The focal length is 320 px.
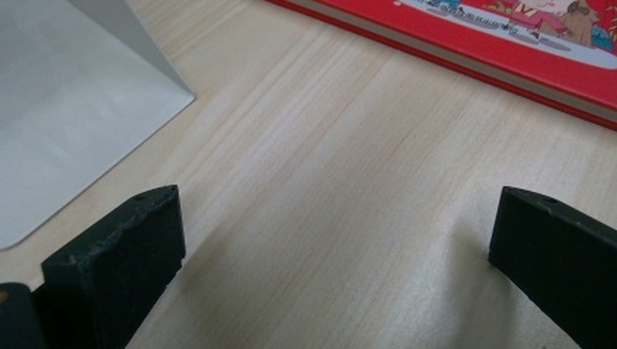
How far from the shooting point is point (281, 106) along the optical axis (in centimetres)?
12.4

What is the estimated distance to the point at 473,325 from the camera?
8.8 centimetres

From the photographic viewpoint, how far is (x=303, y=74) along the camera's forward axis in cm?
13.2

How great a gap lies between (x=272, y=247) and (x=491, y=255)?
66 mm

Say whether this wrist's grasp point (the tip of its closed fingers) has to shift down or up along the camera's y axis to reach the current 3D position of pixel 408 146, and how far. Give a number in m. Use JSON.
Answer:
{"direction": "up", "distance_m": 0.018}

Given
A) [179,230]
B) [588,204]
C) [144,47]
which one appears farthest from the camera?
[144,47]

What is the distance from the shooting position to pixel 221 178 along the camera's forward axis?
0.364 feet

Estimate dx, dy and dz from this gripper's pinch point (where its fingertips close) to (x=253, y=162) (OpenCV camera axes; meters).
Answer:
(-0.029, -0.012, 0.000)

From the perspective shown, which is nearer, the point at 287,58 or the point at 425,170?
the point at 425,170

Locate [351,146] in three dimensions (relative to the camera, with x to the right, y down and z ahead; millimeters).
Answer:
(16, -10, 115)

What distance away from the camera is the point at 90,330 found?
0.05 m

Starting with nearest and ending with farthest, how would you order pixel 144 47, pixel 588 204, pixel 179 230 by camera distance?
pixel 179 230 → pixel 588 204 → pixel 144 47

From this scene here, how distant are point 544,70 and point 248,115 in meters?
0.11

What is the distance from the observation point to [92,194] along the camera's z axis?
4.33 inches

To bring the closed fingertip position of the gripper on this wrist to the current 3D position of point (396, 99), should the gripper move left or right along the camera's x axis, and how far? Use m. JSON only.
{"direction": "right", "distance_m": 0.025}

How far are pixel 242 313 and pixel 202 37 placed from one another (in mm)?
120

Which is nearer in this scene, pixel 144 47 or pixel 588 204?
pixel 588 204

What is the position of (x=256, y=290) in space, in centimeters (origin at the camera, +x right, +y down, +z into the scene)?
(-1.5, 3.4, 9.4)

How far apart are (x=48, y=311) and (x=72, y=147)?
0.285 ft

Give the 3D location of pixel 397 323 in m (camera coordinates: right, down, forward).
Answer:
(0.025, 0.042, 0.089)

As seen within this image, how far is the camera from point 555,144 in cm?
11.3

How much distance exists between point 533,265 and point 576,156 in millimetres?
64

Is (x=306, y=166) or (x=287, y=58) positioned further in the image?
(x=287, y=58)

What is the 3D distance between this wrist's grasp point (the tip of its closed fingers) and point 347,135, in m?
0.02

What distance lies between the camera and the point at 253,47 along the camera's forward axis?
140mm

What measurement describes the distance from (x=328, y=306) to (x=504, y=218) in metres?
0.05

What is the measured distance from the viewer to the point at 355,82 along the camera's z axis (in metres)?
0.13
